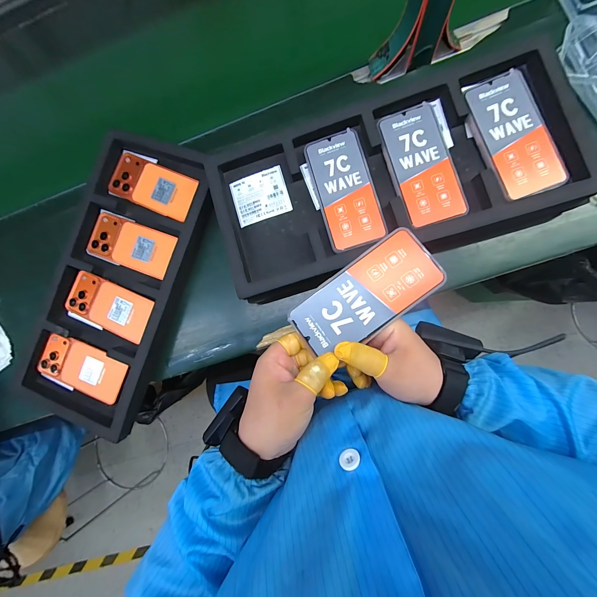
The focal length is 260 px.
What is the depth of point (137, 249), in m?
0.423
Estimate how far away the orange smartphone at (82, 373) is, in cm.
43.5
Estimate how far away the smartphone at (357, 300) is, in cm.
28.4
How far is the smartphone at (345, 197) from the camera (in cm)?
36.2
